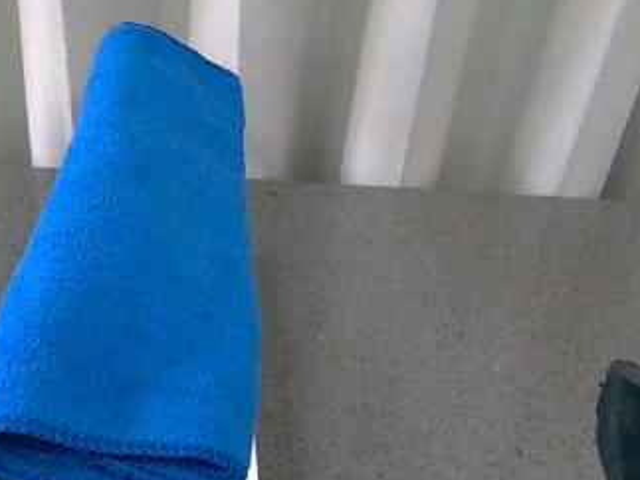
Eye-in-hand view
What's the depth to the point at (102, 131)? (in centimeters) Round it. Say it as you would aloud. Answer: forty-one centimetres
How far away does the point at (460, 330) sit from the point where this was shot? (in centimeters) Round it. Say it as you would aloud. Answer: fifty-seven centimetres
depth of the point at (430, 191)
(in centimeters) Round it. Say it as you would aloud. Answer: seventy-five centimetres
